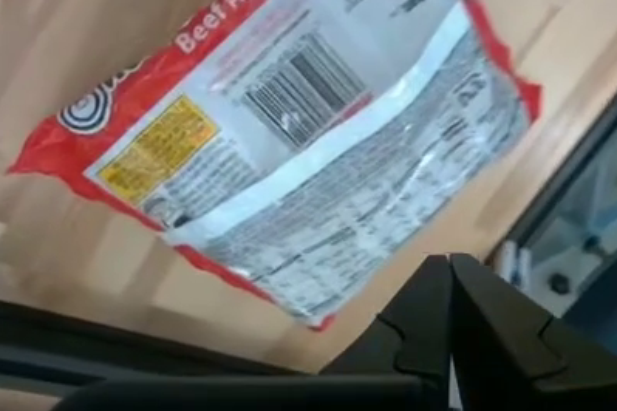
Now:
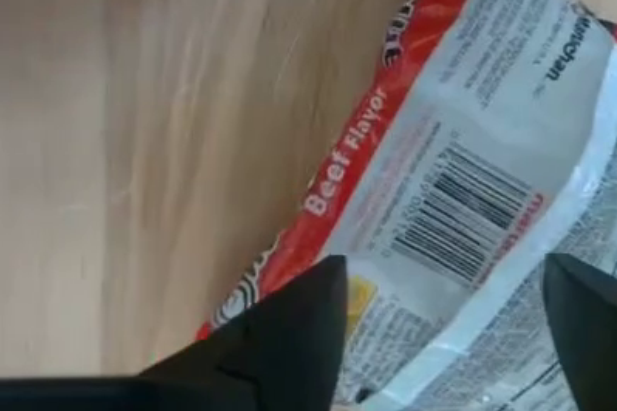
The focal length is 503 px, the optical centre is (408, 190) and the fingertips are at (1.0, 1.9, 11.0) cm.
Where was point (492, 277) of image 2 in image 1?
[314, 147]
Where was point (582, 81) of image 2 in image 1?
[426, 19]
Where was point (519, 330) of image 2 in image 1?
[324, 195]
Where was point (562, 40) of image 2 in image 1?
out of view
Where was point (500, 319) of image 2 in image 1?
[311, 182]
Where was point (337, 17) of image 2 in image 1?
out of view
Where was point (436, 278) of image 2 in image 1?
[270, 136]
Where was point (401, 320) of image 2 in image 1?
[232, 162]
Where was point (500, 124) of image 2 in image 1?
[356, 29]
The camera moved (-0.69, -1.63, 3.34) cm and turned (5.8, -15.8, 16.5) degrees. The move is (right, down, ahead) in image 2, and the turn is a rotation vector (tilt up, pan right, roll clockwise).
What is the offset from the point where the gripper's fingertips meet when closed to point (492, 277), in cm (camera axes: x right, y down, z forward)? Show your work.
Same point in image 1: (314, 147)
Lens distortion: small
Without the rotation = (314, 147) rotated by (-5.8, 15.8, -16.5) degrees = (451, 206)
Shift in y = 206 - 277 = -71 px
Pixels from centre = 206 - 190 = 16 px
Depth = (focal length × move down - pixels from centre × move ahead) / shift = (503 × (-1.63) - 16 × 3.34) / (-71) = (-819.89 - 53.44) / (-71) = -873.33 / (-71) = 12.3 cm
Right of the camera = (x - centre x) × depth / focal length = (492 - 408) × 12.3 / 503 = 2.1 cm
Down from the camera = (y - centre y) × depth / focal length = (277 - 190) × 12.3 / 503 = 2.1 cm
From the fingertips = (right, down, depth) - fingertips = (2.1, 2.1, 12.3) - (1.0, 1.9, 11.0) = (1.1, 0.2, 1.3) cm
Would the fingertips close on that exact spot? maybe
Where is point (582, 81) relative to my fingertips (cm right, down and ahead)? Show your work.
Same point in image 1: (426, 19)
Lens distortion: small
Without the rotation = (426, 19) rotated by (-5.8, 15.8, -16.5) degrees = (522, 51)
Shift in x = 522 - 582 = -60 px
Pixels from centre = 522 - 408 = 114 px
Depth = (focal length × move right - pixels from centre × move ahead) / shift = (503 × (-0.69) - 114 × 3.34) / (-60) = (-347.07 - 380.76) / (-60) = -727.83 / (-60) = 12.1 cm
Right of the camera = (x - centre x) × depth / focal length = (582 - 408) × 12.1 / 503 = 4.2 cm
Down from the camera = (y - centre y) × depth / focal length = (81 - 190) × 12.1 / 503 = -2.6 cm
From the fingertips = (right, down, depth) - fingertips = (4.2, -2.6, 12.1) - (1.0, 1.9, 11.0) = (3.2, -4.5, 1.1) cm
Would the fingertips close on that exact spot? no
